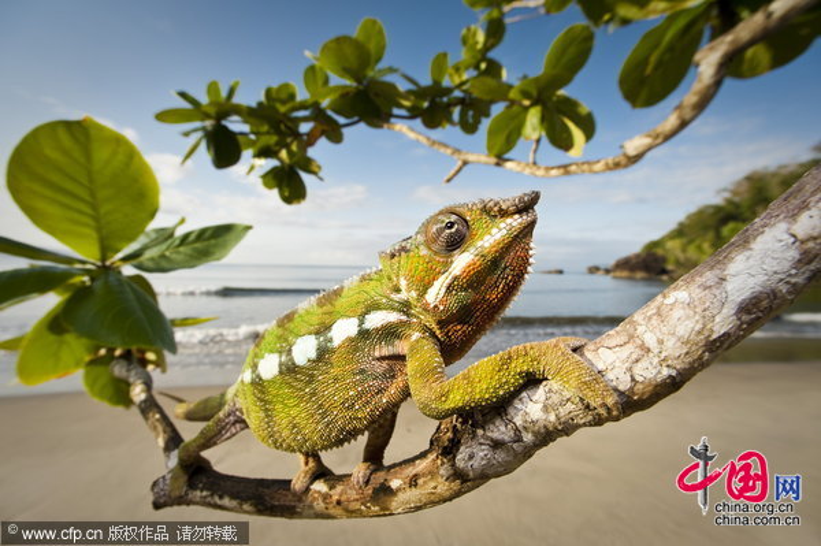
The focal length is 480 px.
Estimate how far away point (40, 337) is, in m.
0.223
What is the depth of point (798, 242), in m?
0.105
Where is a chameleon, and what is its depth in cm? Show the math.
Location: (393, 348)
Edge pixels: (171, 475), (528, 270)
Span in the image = sqrt((528 - 171)^2 + (475 - 270)^2) = 412 px
Actual span: about 14.0 cm
Distance from the camera = focal length * actual span / span in the image = 480 * 14.0 / 412 = 16.3 cm
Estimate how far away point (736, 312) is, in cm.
10.8
